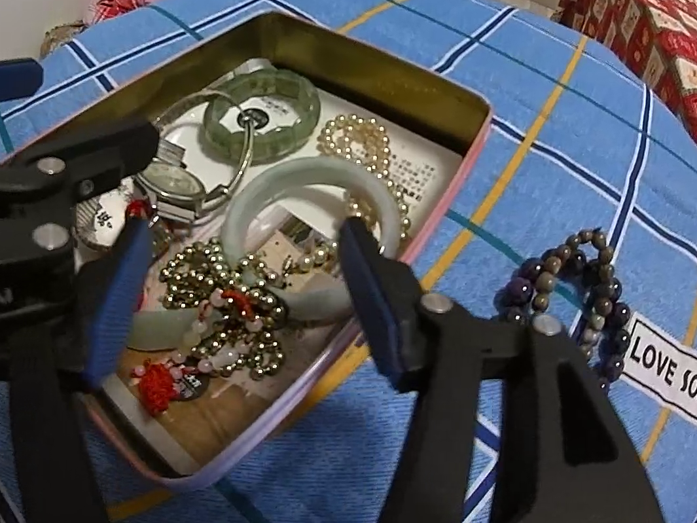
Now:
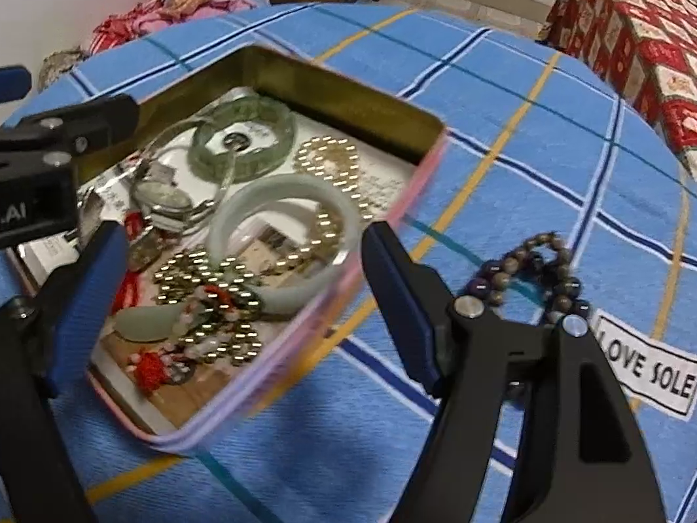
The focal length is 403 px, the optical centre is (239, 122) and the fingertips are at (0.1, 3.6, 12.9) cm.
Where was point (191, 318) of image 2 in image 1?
[205, 327]
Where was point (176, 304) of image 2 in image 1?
[187, 309]
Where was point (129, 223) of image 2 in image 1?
[132, 211]
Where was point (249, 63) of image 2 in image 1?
[267, 32]
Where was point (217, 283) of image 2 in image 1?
[236, 286]
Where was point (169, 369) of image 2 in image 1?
[179, 384]
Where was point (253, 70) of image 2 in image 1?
[271, 39]
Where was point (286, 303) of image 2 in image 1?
[314, 307]
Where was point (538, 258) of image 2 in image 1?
[580, 257]
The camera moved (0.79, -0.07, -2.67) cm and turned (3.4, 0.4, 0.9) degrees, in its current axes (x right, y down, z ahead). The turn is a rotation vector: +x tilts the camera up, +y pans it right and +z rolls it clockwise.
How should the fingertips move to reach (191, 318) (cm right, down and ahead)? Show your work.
Match in image 1: (205, 327)
Lens distortion: large, but it has little effect on this depth
Corrected for the turn = (205, 327) rotated by (-3.4, -0.4, -0.9) degrees = (205, 359)
Parallax in y = 359 − 318 = 41 px
Pixels from centre = 359 − 122 = 237 px
Depth = (focal length × move down − pixels from centre × move ahead) / parallax = (403 × (-0.07) − 237 × (-2.67)) / 41 = (-28.21 − (-632.79)) / 41 = 604.58 / 41 = 14.7 cm
Right of the camera ≈ -1.9 cm
Down from the camera ≈ 7.8 cm
From the fingertips = (right, down, depth) − fingertips = (-1.9, 7.8, 14.7) − (0.1, 3.6, 12.9) = (-2.0, 4.2, 1.8) cm
If I closed now, would that point be between the fingertips? no
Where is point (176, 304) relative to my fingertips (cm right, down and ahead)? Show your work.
Match in image 1: (187, 309)
Lens distortion: large, but it has little effect on this depth
Corrected for the turn = (187, 309) rotated by (-3.4, -0.4, -0.9) degrees = (186, 340)
Parallax in y = 340 − 304 = 36 px
Pixels from centre = 340 − 122 = 218 px
Depth = (focal length × move down − pixels from centre × move ahead) / parallax = (403 × (-0.07) − 218 × (-2.67)) / 36 = (-28.21 − (-582.06)) / 36 = 553.85 / 36 = 15.4 cm
Right of the camera ≈ -2.6 cm
Down from the camera ≈ 7.6 cm
From the fingertips = (right, down, depth) − fingertips = (-2.6, 7.6, 15.4) − (0.1, 3.6, 12.9) = (-2.7, 4.0, 2.5) cm
If I closed now, would that point be between the fingertips? no
